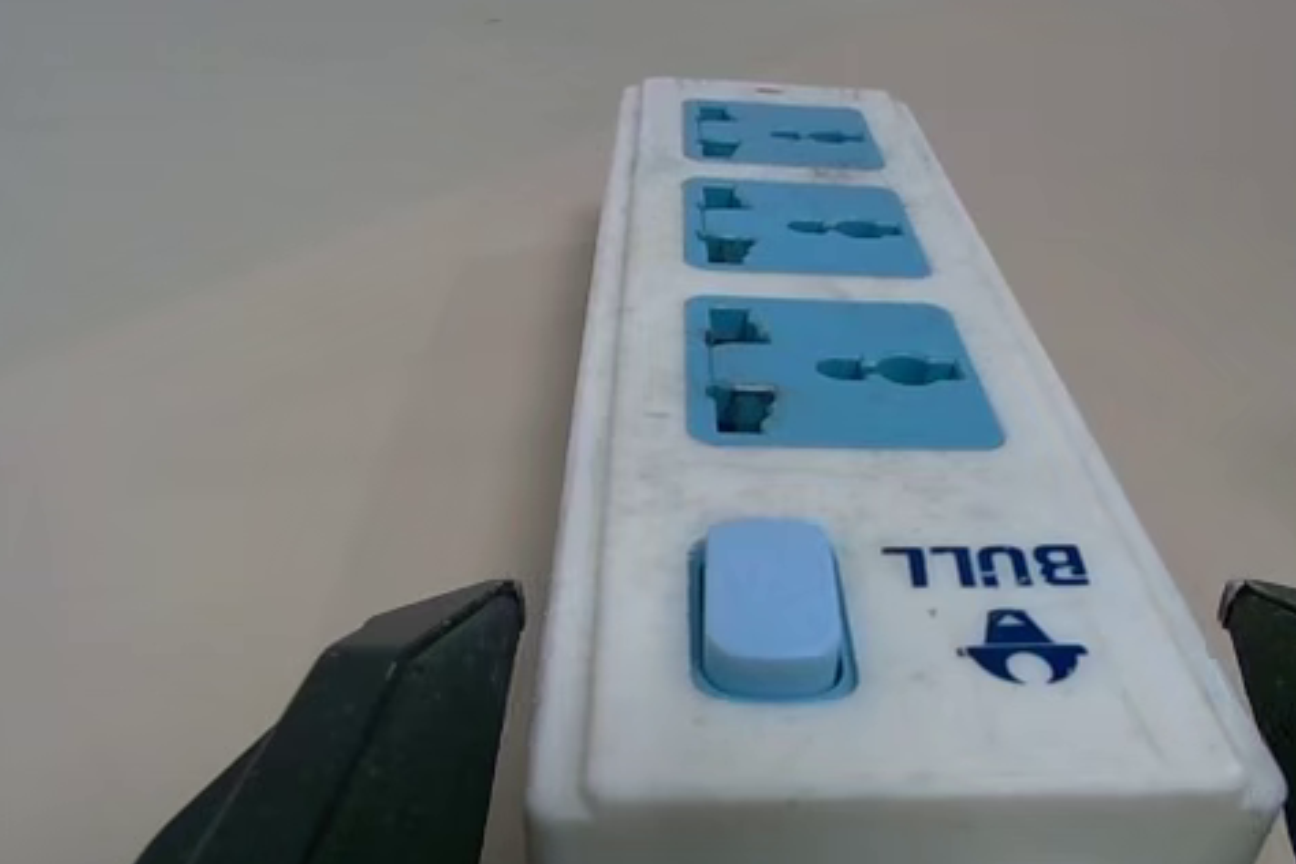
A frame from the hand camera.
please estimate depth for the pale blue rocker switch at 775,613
about 83 millimetres

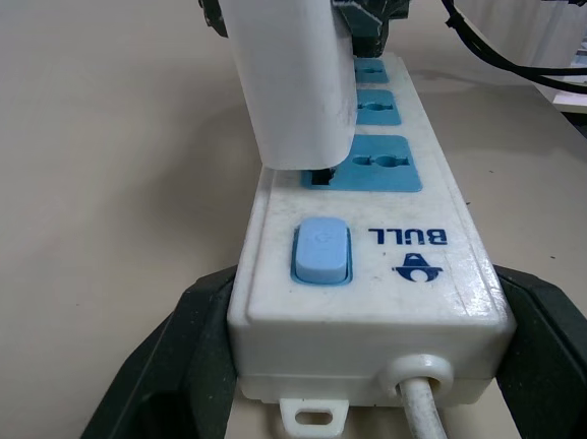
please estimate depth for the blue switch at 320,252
about 85 millimetres

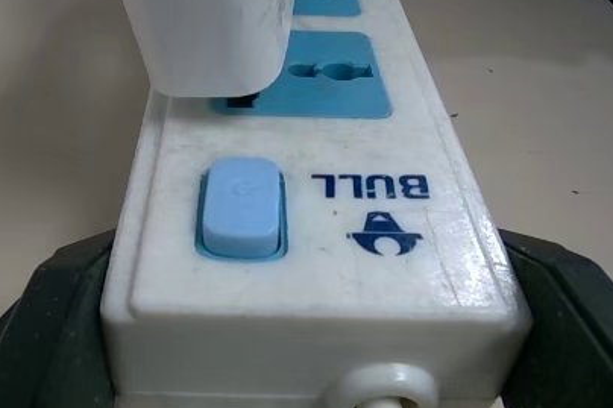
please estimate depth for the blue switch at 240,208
about 85 millimetres

